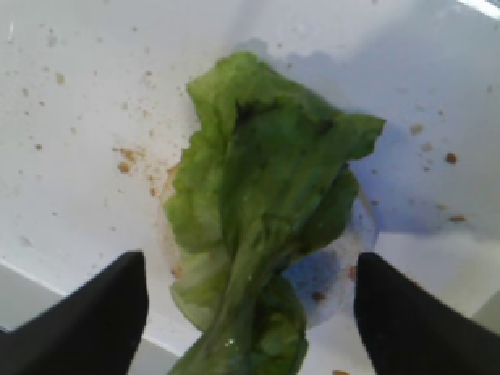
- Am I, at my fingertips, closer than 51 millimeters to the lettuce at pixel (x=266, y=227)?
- Yes.
